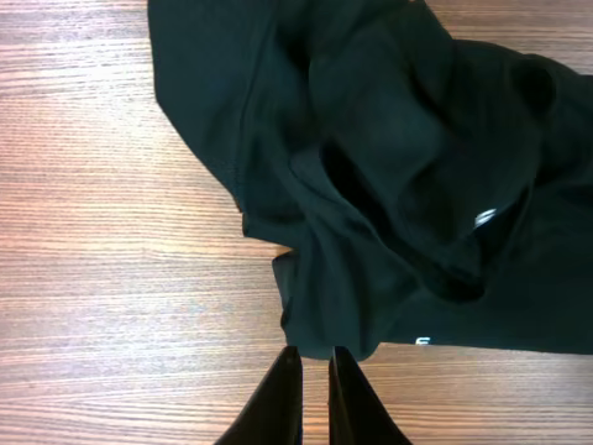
The point at column 262, row 242 appears at a camera distance of 266 millimeters.
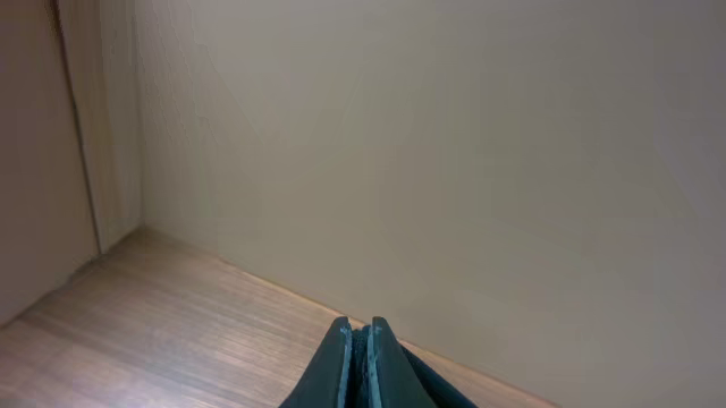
The point at column 318, row 152 appears at a camera distance of 606 millimeters.
